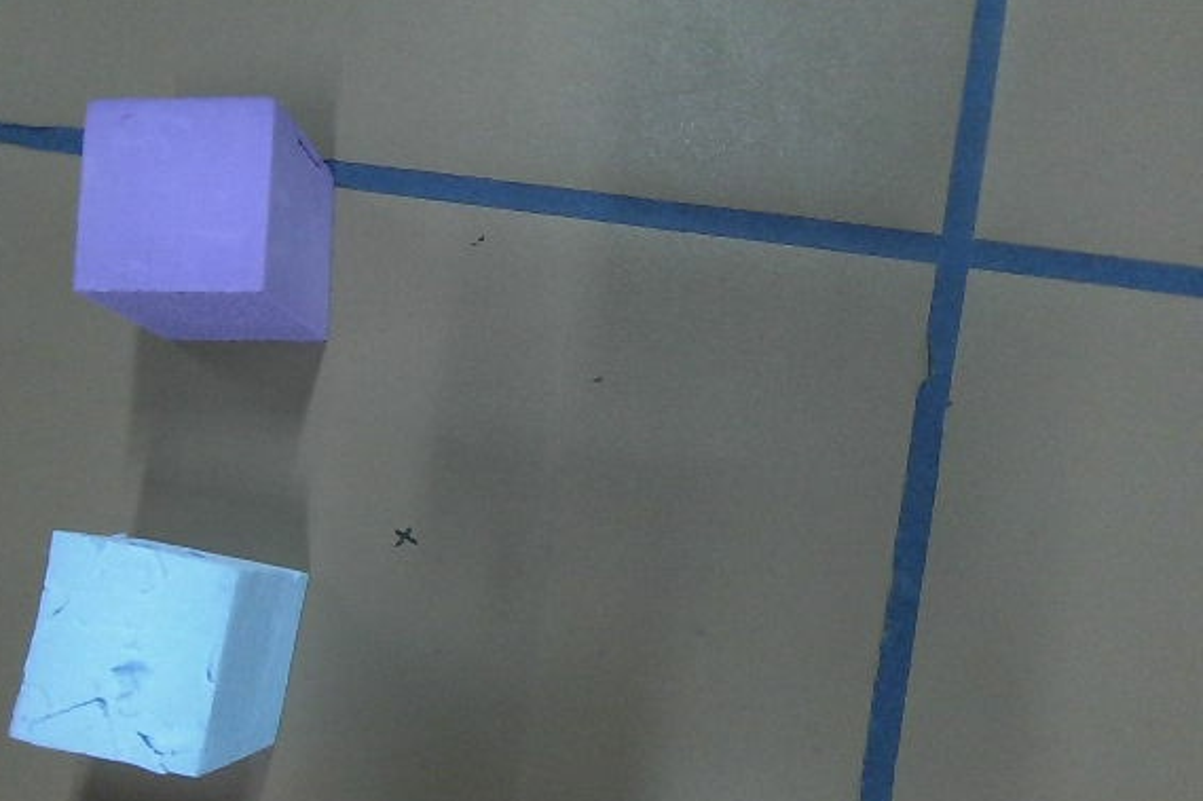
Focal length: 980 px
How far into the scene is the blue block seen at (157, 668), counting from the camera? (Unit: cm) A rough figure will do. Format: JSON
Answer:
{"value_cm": 28}
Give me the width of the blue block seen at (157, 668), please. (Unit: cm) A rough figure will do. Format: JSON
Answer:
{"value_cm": 8}
